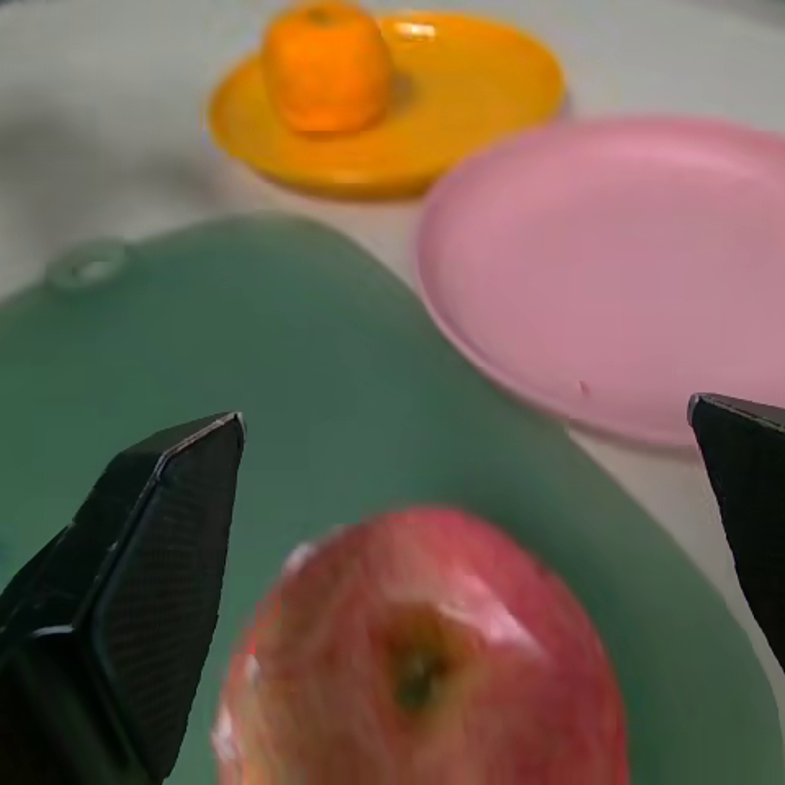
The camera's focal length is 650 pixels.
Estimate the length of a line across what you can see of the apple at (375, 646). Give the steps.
True size ~ 7.3 cm
Edge pixels: (239, 646), (602, 646)
Size in the image = 602 - 239 = 363 px
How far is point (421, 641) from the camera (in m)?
0.119
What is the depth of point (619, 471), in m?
0.214
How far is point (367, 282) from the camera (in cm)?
28.5
